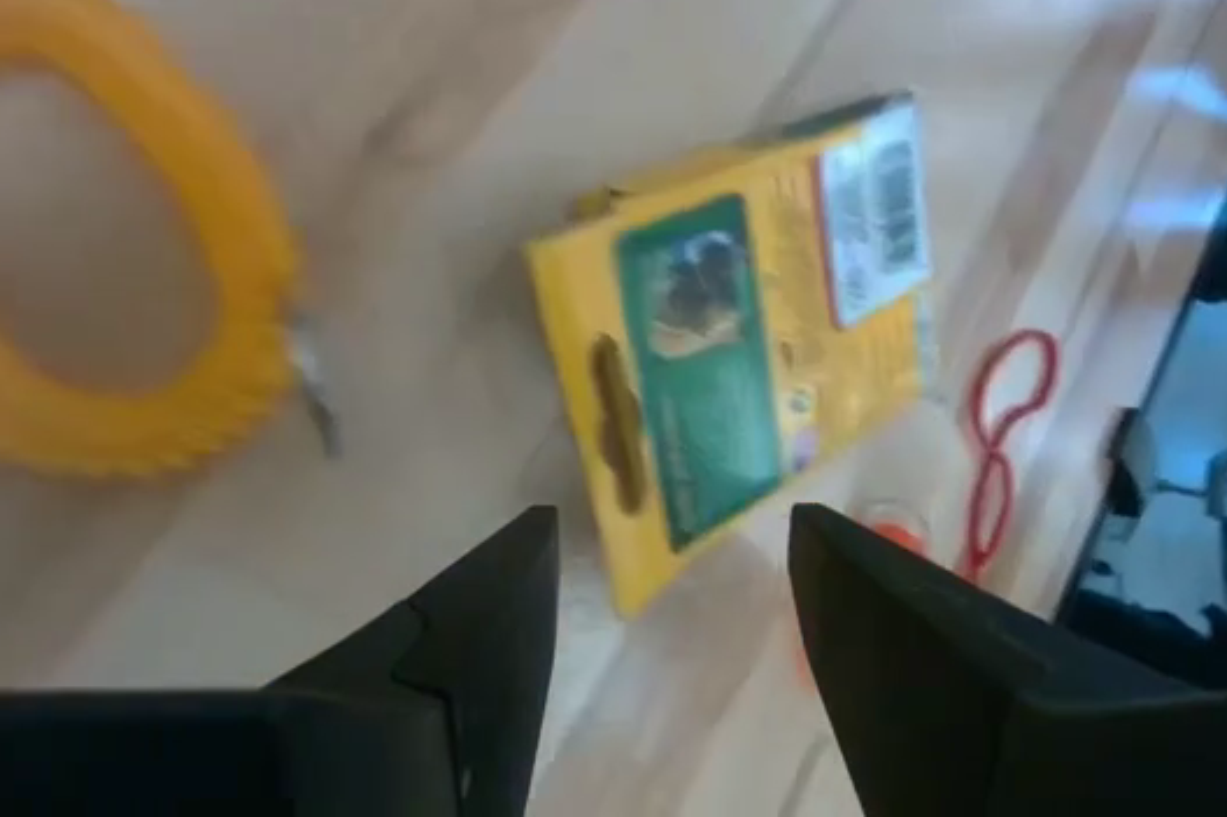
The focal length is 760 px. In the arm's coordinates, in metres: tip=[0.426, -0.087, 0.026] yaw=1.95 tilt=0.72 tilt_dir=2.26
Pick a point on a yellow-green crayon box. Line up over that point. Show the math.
Yellow-green crayon box: pixel (739, 387)
Where the gripper would land: (593, 505)
Offset right in the image ≈ 0.036 m
Offset up in the image ≈ 0.017 m
Image right, in the arm's axes = (cos(yaw), sin(yaw)) = (cos(1.95), sin(1.95)) = (-0.370, 0.929)
Image up, in the arm's axes = (-sin(yaw), cos(yaw)) = (-0.929, -0.370)
Move = offset right × image right + offset up × image up = 0.036 × (-0.370, 0.929) + 0.017 × (-0.929, -0.370) = (-0.029, 0.027) m
Target = tip + move = (0.426, -0.087) + (-0.029, 0.027) = (0.397, -0.060) m
Length of the move = √((-0.029)² + 0.027²) = 0.040 m
Already lined up (within 0.02 m)? 0.040 ≥ 0.02, so no
